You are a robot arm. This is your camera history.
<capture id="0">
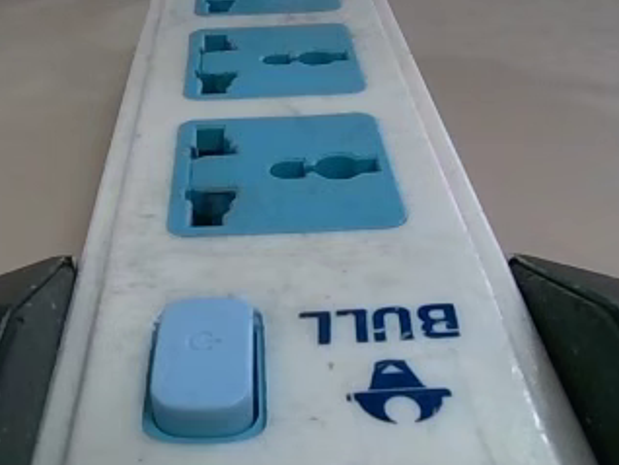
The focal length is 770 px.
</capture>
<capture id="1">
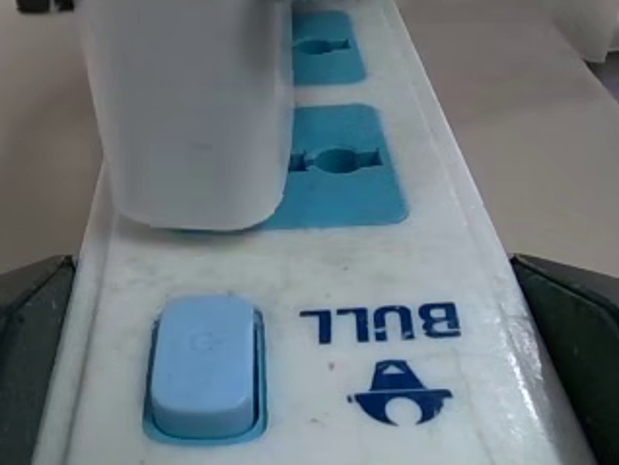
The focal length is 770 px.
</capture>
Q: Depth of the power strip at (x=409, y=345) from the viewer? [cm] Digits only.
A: 8.8
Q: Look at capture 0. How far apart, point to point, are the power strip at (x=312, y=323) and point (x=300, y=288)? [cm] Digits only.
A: 0.6
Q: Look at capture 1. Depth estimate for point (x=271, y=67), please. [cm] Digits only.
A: 8.5
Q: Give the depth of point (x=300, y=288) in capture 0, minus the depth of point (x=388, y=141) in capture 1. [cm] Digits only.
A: -3.3
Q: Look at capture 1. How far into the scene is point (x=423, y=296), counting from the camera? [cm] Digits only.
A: 9.5
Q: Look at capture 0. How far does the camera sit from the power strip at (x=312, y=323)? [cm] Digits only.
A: 8.7
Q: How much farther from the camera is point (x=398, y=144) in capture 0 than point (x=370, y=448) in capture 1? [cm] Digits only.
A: 4.6
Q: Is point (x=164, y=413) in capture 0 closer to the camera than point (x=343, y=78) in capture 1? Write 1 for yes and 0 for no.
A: 1
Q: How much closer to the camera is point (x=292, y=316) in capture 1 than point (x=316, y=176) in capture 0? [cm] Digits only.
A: 2.4
